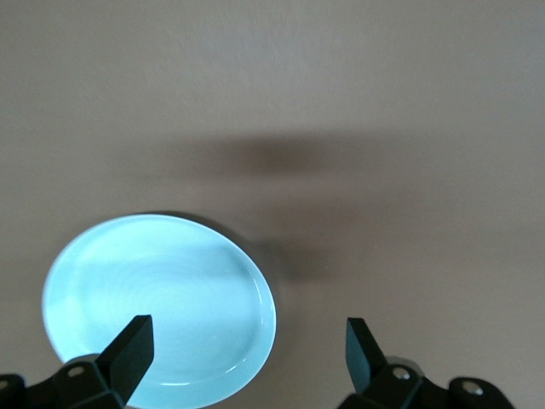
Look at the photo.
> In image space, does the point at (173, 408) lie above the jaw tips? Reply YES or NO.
NO.
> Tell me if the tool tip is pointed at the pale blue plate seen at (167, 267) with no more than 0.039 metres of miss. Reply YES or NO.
NO
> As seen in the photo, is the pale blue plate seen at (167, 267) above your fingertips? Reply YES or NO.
YES.
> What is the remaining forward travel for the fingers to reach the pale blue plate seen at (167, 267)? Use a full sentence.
In the gripper's forward direction, the gap from the tips to the pale blue plate seen at (167, 267) measures 10.5 centimetres.
